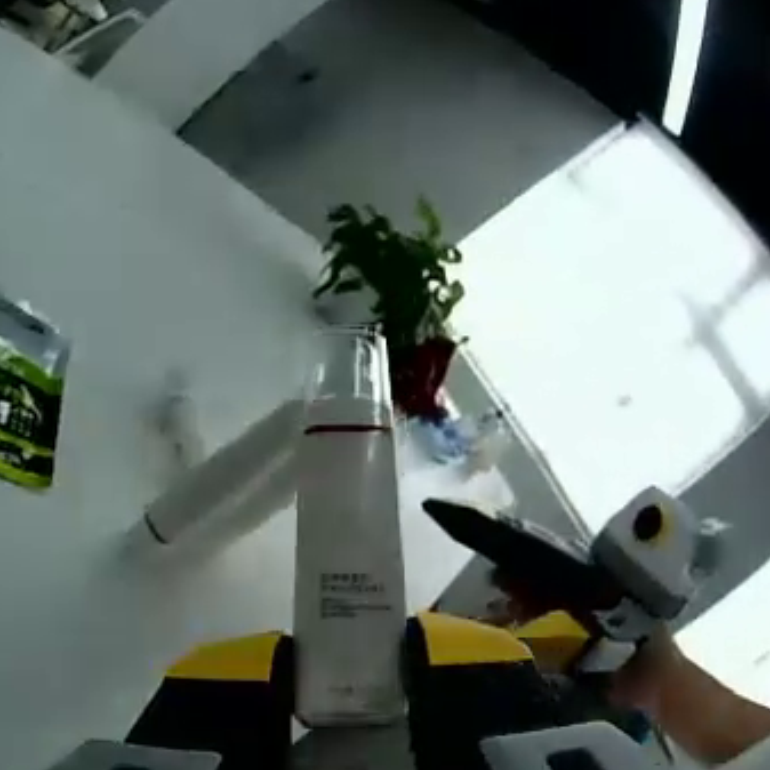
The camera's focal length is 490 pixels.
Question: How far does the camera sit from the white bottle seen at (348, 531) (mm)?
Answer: Roughly 117 millimetres from the viewpoint.

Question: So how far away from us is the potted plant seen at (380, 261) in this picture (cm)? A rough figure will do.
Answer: The camera is 101 centimetres from the potted plant seen at (380, 261).

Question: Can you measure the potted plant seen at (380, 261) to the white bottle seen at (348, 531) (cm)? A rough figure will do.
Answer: About 96 centimetres apart.

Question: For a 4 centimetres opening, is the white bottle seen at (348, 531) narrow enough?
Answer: yep

